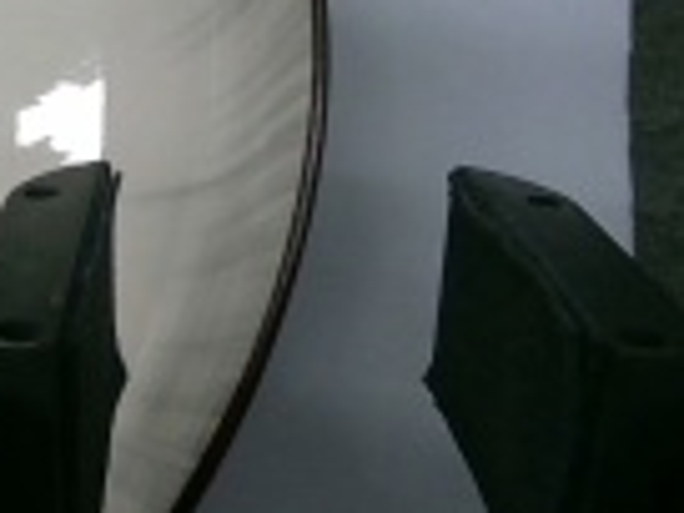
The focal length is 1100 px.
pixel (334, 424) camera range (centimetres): 14
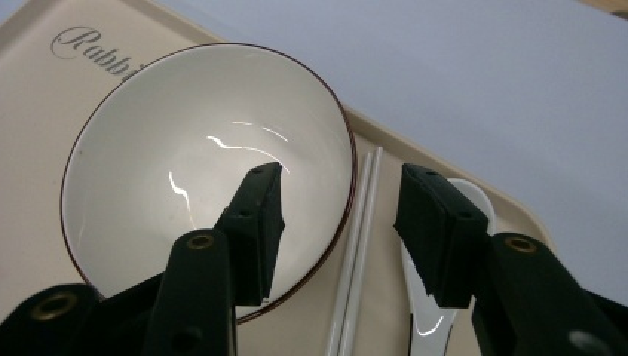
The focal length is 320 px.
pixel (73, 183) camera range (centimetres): 13
